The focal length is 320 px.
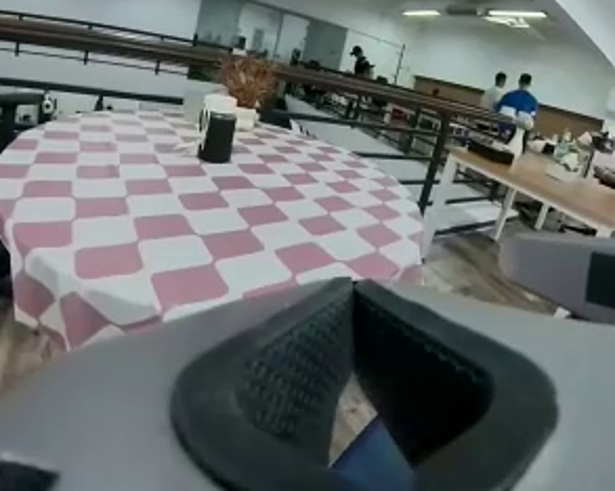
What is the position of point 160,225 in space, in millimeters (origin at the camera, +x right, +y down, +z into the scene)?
(-227, -21, 489)

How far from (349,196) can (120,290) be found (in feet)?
1.712

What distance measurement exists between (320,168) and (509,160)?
4.076 feet

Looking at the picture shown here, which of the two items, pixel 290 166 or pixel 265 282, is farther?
pixel 290 166

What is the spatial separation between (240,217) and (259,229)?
0.046 meters

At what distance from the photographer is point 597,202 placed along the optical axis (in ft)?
3.866

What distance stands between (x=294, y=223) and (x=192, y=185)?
0.728 ft

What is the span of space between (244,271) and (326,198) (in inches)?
12.52

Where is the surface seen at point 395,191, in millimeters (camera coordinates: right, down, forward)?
(237, -137, 832)

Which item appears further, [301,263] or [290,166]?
[290,166]

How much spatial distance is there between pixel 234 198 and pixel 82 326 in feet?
1.104

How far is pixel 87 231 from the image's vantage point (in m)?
0.426

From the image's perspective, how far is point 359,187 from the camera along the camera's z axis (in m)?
0.802

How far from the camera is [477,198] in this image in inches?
100.98

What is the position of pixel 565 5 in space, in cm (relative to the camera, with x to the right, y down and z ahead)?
(241.7, -203.5, 174.3)

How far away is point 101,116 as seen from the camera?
0.824 metres

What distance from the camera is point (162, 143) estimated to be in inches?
30.09

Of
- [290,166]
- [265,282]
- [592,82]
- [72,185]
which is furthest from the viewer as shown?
[592,82]

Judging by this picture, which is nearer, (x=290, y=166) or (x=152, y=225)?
(x=152, y=225)

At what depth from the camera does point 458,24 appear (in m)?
4.643

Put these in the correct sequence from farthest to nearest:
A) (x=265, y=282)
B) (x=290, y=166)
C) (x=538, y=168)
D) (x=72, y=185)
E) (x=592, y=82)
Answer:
1. (x=592, y=82)
2. (x=538, y=168)
3. (x=290, y=166)
4. (x=72, y=185)
5. (x=265, y=282)

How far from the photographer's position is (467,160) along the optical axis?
5.055 ft

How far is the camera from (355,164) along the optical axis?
97.2 cm
